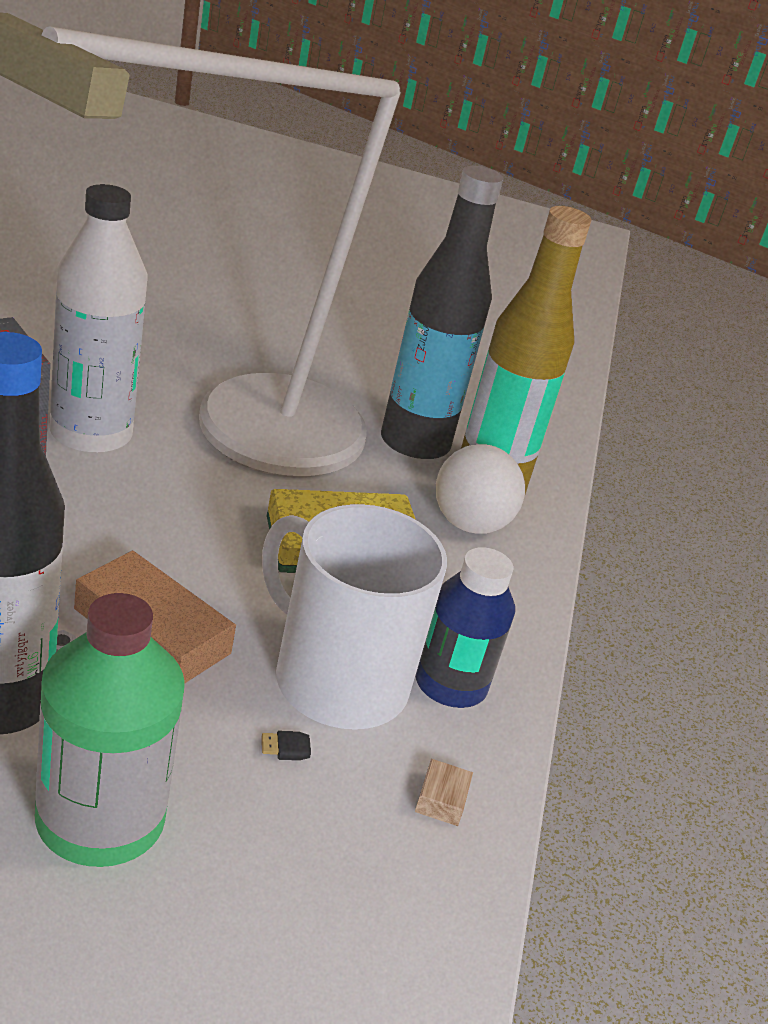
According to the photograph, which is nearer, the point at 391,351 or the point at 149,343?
the point at 149,343

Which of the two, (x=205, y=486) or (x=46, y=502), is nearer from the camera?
(x=46, y=502)

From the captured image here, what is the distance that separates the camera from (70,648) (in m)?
0.602

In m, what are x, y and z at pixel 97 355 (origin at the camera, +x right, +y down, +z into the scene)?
(-0.203, -0.111, 0.885)

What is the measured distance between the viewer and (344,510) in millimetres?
757

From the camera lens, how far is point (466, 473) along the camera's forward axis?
0.906 metres

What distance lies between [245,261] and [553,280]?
0.447 m

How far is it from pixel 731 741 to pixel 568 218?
1284 mm

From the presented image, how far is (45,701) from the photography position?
597 mm

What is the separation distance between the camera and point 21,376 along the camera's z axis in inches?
23.04

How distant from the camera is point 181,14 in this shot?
7.596ft

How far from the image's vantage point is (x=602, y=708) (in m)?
1.949

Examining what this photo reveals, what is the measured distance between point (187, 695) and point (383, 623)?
0.135m

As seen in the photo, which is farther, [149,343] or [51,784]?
[149,343]

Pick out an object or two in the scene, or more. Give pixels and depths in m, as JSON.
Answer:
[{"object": "ball", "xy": [480, 489], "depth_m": 0.902}, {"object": "bottle", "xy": [468, 631], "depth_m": 0.753}]

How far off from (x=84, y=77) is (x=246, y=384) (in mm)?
430

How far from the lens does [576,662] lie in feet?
6.647

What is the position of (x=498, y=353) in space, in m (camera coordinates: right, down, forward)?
(0.084, -0.117, 0.921)
